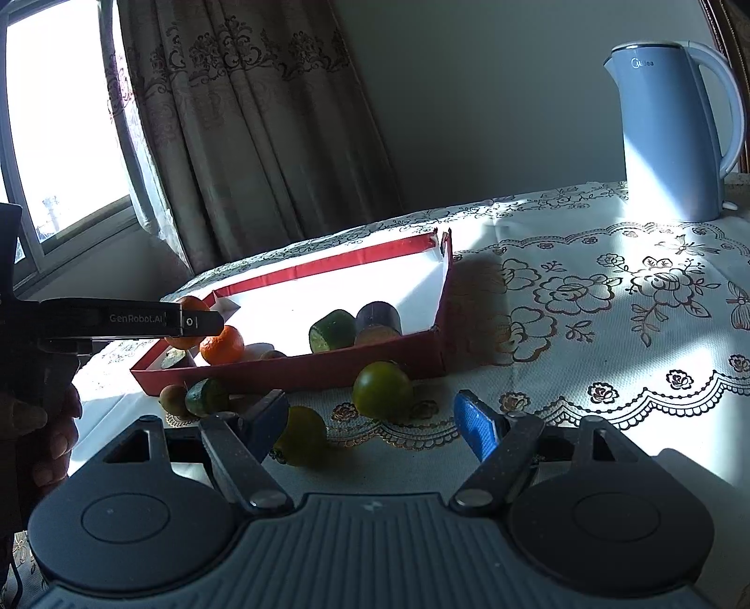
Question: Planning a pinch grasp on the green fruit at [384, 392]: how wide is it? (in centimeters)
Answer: 3 cm

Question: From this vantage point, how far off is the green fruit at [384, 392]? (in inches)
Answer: 8 in

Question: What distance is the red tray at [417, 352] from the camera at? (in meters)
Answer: 0.22 m

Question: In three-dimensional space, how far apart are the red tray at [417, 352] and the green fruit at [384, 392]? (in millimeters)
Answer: 38 mm

